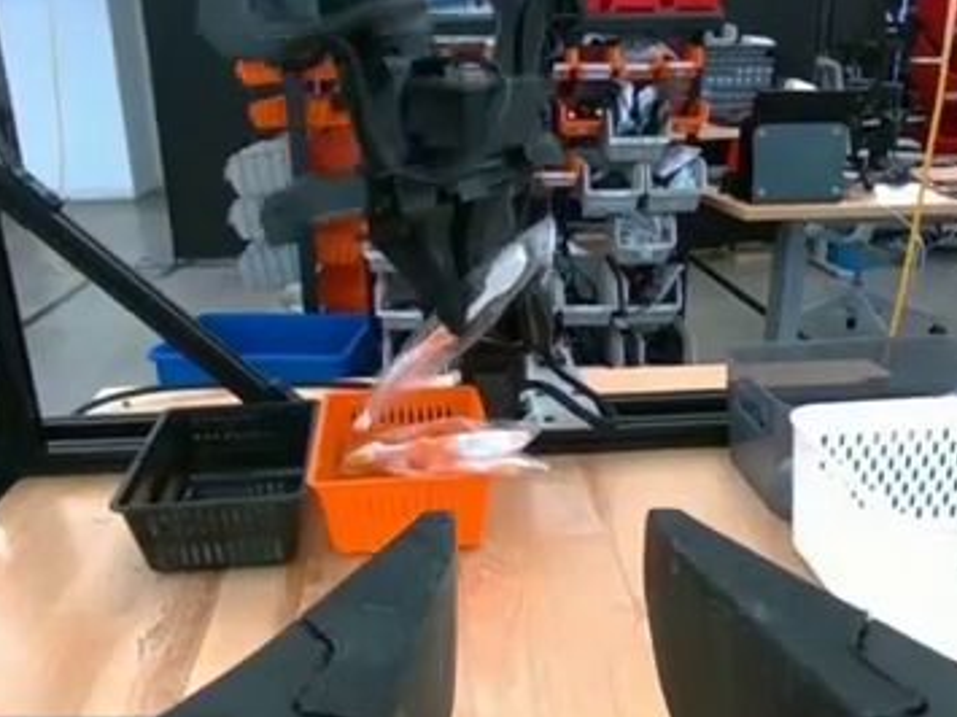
sideways move needed to align with the black basket at 238,535 (meters)? Roughly is fine. Count right as positive. -0.14
What's the camera's distance to the black basket at 238,535 (meters)? Roughly is fine. 0.51
